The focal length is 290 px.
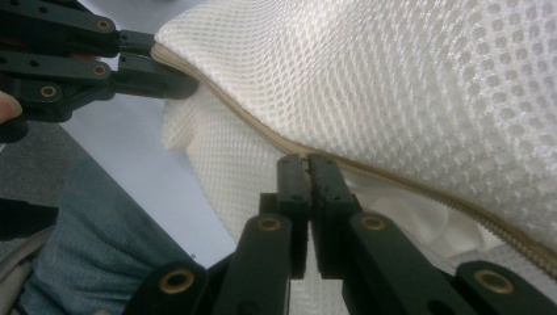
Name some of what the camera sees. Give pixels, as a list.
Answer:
- zipper [394, 180]

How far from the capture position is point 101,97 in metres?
0.15

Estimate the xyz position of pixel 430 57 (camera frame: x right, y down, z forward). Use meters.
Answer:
(0.039, -0.026, 0.074)

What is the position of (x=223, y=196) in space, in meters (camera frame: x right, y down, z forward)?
(-0.031, 0.022, 0.164)

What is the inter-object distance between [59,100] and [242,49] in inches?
3.46

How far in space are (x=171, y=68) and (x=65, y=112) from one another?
5.5cm

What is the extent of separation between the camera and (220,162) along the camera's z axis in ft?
0.52

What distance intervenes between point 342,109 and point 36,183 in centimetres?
127.5

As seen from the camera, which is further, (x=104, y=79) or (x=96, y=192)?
(x=96, y=192)

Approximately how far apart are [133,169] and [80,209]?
0.12 metres

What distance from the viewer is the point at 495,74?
66 mm

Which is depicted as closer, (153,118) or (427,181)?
(427,181)

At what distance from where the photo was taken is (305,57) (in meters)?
0.11

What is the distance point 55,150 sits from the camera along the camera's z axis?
1001mm

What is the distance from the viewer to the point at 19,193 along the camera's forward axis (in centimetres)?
102.8

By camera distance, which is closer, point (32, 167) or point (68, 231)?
point (68, 231)

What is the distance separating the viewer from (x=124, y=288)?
26.3 cm

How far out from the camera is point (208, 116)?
164 mm
